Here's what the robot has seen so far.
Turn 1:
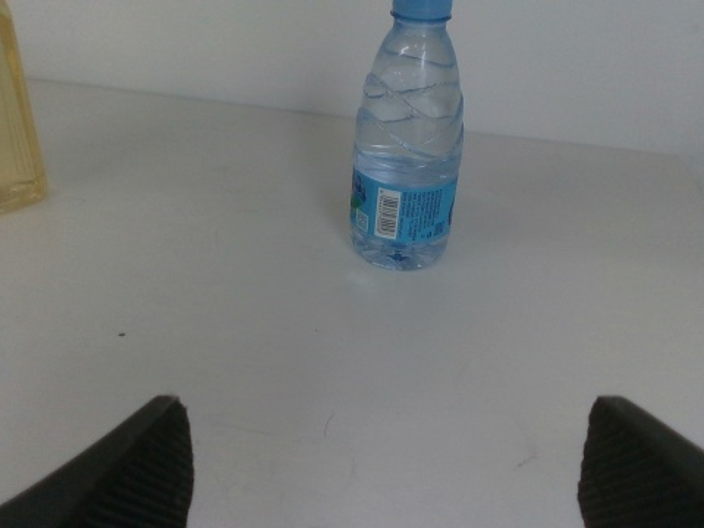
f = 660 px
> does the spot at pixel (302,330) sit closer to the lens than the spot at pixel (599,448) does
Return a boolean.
False
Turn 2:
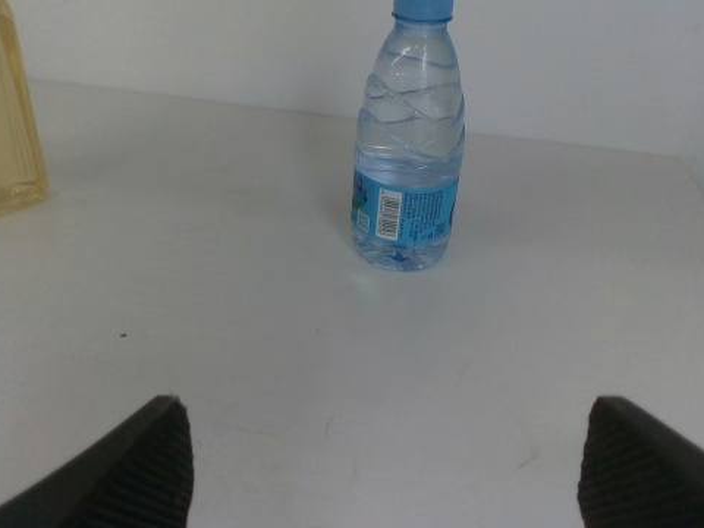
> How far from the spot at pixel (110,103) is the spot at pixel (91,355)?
354 mm.
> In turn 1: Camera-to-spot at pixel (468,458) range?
304 mm.
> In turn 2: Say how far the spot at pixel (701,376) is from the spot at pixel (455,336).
133 mm.
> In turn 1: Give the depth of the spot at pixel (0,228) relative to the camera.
440 mm.
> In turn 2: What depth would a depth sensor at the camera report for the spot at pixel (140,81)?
652 mm.
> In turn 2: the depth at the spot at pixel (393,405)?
330 mm.
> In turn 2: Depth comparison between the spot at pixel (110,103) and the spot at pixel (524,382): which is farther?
The spot at pixel (110,103).
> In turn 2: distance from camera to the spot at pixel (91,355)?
346 mm.
